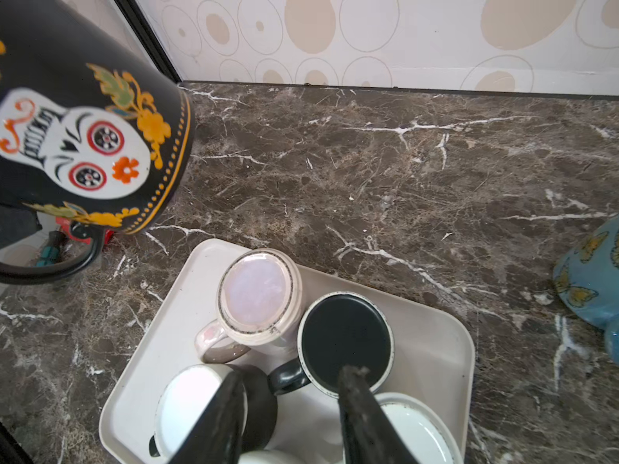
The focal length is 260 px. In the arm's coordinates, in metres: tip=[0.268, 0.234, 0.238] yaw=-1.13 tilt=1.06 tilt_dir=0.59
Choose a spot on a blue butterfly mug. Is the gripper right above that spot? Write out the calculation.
Blue butterfly mug: pixel (598, 282)
Going straight down, the gripper lands at: (346, 402)
Offset right in the image ~ 0.232 m
Offset up in the image ~ 0.077 m
Image right, in the arm's axes = (cos(yaw), sin(yaw)) = (cos(-1.13), sin(-1.13)) = (0.427, -0.904)
Image up, in the arm's axes = (-sin(yaw), cos(yaw)) = (0.904, 0.427)
Move = offset right * image right + offset up * image up = 0.232 * (0.427, -0.904) + 0.077 * (0.904, 0.427) = (0.169, -0.177) m
Goal = tip + move = (0.268, 0.234) + (0.169, -0.177) = (0.437, 0.057) m
Distance to move = sqrt(0.169**2 + (-0.177)**2) = 0.245 m
Lined up (within 0.02 m)? 0.245 >= 0.02, so no
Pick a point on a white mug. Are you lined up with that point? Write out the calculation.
White mug: pixel (259, 292)
Going straight down, the gripper lands at: (346, 402)
Offset right in the image ~ -0.057 m
Offset up in the image ~ 0.077 m
Image right, in the arm's axes = (cos(yaw), sin(yaw)) = (cos(-1.13), sin(-1.13)) = (0.427, -0.904)
Image up, in the arm's axes = (-sin(yaw), cos(yaw)) = (0.904, 0.427)
Move = offset right * image right + offset up * image up = -0.057 * (0.427, -0.904) + 0.077 * (0.904, 0.427) = (0.045, 0.084) m
Goal = tip + move = (0.268, 0.234) + (0.045, 0.084) = (0.313, 0.318) m
Distance to move = sqrt(0.045**2 + 0.084**2) = 0.095 m
Lined up (within 0.02 m)? 0.095 >= 0.02, so no
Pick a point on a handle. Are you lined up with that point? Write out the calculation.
Handle: pixel (212, 354)
Going straight down, the gripper lands at: (346, 402)
Offset right in the image ~ -0.118 m
Offset up in the image ~ 0.037 m
Image right, in the arm's axes = (cos(yaw), sin(yaw)) = (cos(-1.13), sin(-1.13)) = (0.427, -0.904)
Image up, in the arm's axes = (-sin(yaw), cos(yaw)) = (0.904, 0.427)
Move = offset right * image right + offset up * image up = -0.118 * (0.427, -0.904) + 0.037 * (0.904, 0.427) = (-0.017, 0.122) m
Goal = tip + move = (0.268, 0.234) + (-0.017, 0.122) = (0.251, 0.356) m
Distance to move = sqrt((-0.017)**2 + 0.122**2) = 0.123 m
Lined up (within 0.02 m)? 0.123 >= 0.02, so no
